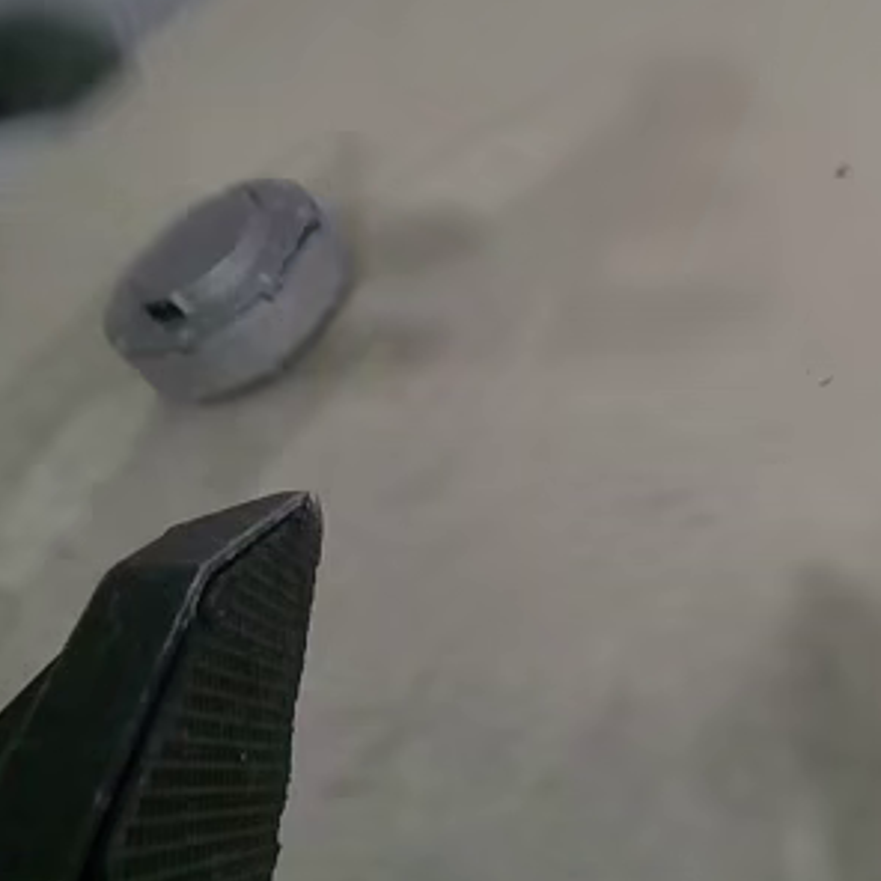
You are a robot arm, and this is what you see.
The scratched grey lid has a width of 8.4 cm.
